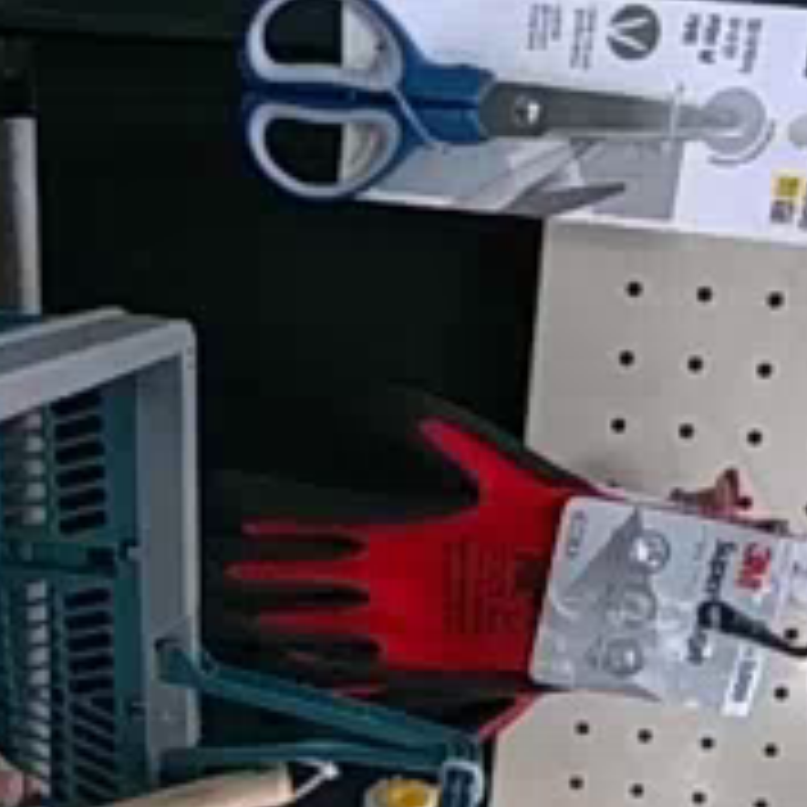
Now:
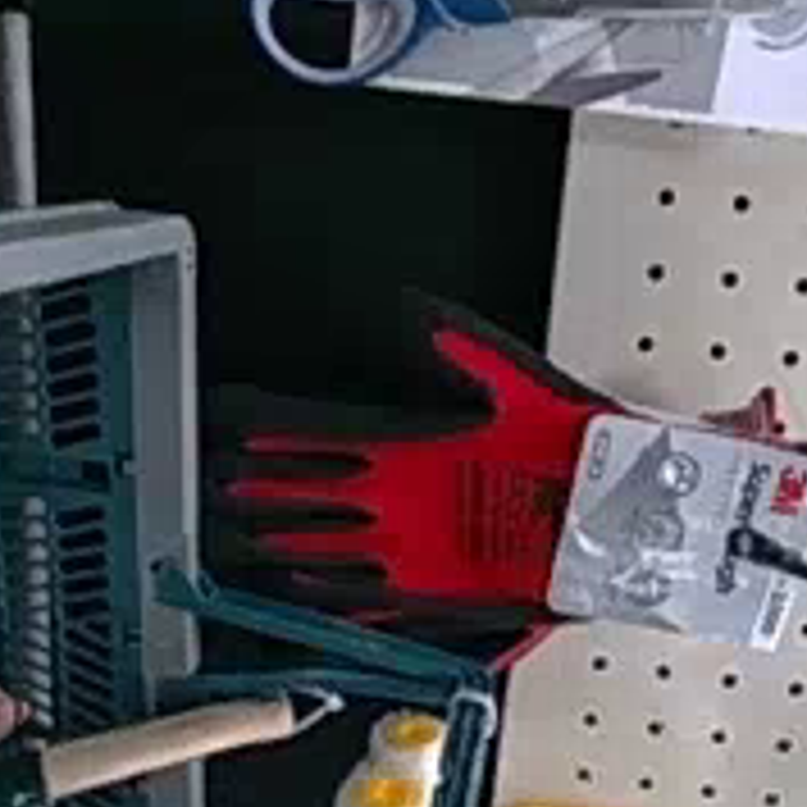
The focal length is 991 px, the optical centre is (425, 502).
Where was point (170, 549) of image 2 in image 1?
[173, 628]
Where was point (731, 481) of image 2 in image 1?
[699, 557]
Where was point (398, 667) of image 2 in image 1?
[390, 738]
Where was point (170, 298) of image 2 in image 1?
[173, 395]
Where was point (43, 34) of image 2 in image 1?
[47, 144]
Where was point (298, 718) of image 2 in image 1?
[295, 786]
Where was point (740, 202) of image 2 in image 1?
[704, 293]
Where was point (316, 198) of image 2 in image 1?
[307, 290]
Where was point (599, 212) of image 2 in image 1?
[572, 303]
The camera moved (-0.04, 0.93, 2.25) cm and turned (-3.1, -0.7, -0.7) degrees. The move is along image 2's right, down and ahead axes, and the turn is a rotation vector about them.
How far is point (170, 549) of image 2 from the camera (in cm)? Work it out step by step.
Match in image 1: (173, 628)
Lens distortion: small
With the camera's turn undone = (173, 628) rotated by (3.1, 0.7, 0.7) degrees = (186, 571)
Shift in y = 571 − 549 = 22 px
Pixels from centre = 571 − 502 = 69 px
Depth = (focal length × move down − pixels from centre × move ahead) / shift = (991 × 0.93 − 69 × 2.25) / 22 = (921.63 − 155.25) / 22 = 766.38 / 22 = 34.8 cm
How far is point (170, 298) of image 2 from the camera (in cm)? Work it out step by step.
Match in image 1: (173, 395)
Lens distortion: small
With the camera's turn undone = (173, 395) rotated by (3.1, 0.7, 0.7) degrees = (186, 338)
Shift in y = 338 − 298 = 40 px
Pixels from centre = 338 − 502 = -164 px
Depth = (focal length × move down − pixels from centre × move ahead) / shift = (991 × 0.93 − (-164) × 2.25) / 40 = (921.63 − (-369)) / 40 = 1290.63 / 40 = 32.3 cm
